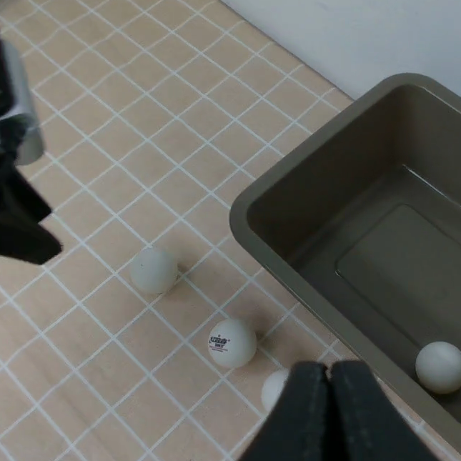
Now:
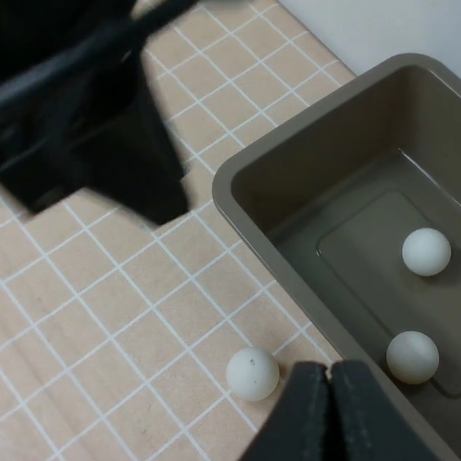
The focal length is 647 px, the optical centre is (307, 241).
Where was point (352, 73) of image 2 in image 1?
[350, 98]
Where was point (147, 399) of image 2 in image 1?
[189, 430]
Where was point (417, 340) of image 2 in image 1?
[443, 349]
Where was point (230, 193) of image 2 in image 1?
[247, 224]
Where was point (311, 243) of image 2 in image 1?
[329, 264]
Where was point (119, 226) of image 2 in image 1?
[146, 268]
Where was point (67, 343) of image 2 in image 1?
[108, 384]
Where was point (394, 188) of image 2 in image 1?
[404, 202]
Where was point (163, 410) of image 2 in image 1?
[205, 439]
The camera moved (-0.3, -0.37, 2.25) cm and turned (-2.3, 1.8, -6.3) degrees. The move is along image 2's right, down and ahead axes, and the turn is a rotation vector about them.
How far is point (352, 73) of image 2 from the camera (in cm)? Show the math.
Match in image 1: (350, 98)
Lens distortion: small
Corrected for the turn = (350, 98) rotated by (2.3, -1.8, 6.3) degrees = (347, 75)
Shift in x = 347 − 352 = -5 px, too small to triangulate
Estimated depth ≈ 65.4 cm
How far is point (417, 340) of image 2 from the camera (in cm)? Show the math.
Match in image 1: (443, 349)
Lens distortion: small
Corrected for the turn = (443, 349) rotated by (2.3, -1.8, 6.3) degrees = (410, 335)
Shift in x = 410 − 417 = -7 px, too small to triangulate
Estimated depth ≈ 49.1 cm
